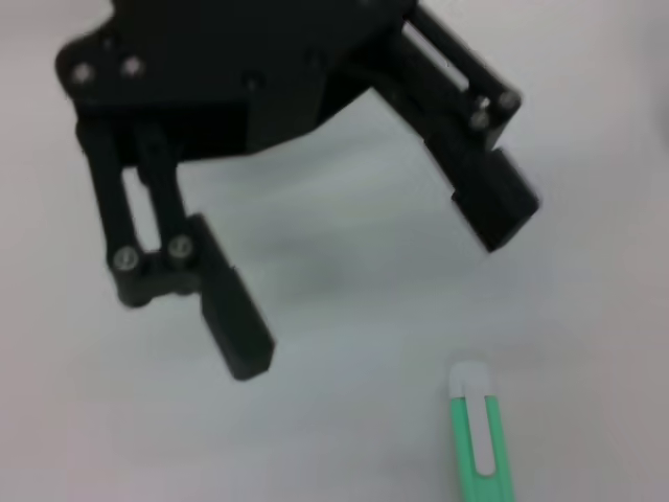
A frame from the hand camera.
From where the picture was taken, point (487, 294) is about 24.5 cm away.
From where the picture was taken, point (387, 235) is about 26.5 cm away.
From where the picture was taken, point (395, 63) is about 16.6 cm away.
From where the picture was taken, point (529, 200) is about 16.1 cm away.
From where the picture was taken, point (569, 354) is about 22.8 cm away.
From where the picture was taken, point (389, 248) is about 26.2 cm away.
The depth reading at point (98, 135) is 13.6 cm.
